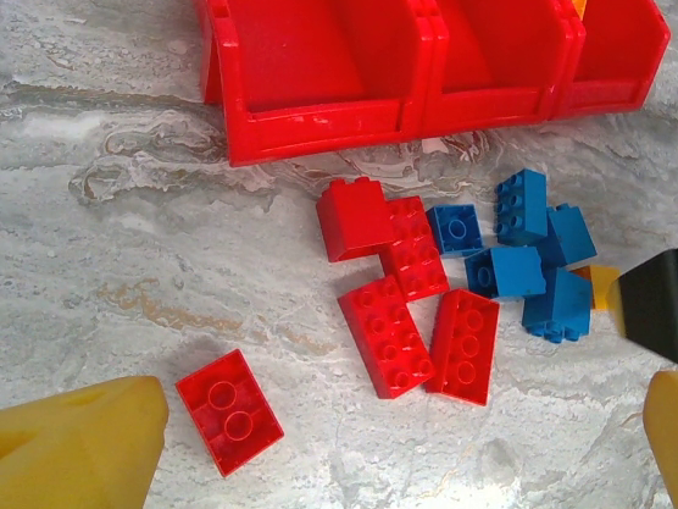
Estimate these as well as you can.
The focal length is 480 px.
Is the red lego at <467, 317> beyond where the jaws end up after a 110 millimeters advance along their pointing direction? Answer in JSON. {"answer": true}
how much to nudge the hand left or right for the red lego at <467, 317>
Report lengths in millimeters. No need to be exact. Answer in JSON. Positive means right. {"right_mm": 41}
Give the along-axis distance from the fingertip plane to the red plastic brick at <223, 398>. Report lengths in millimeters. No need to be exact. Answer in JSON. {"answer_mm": 98}
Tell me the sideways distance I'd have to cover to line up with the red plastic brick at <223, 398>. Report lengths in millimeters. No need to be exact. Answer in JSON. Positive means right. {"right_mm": -84}
